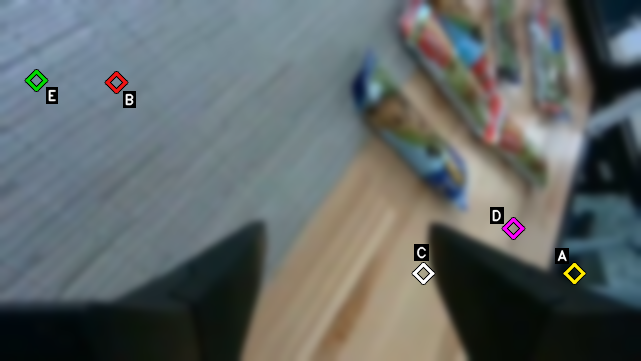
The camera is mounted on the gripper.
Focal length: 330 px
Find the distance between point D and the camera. 12.5 in, roughly.
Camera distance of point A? The camera is 41.8 in from point A.
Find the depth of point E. Point E sits about 4.3 in away.
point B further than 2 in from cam yes
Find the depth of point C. About 8.9 in.
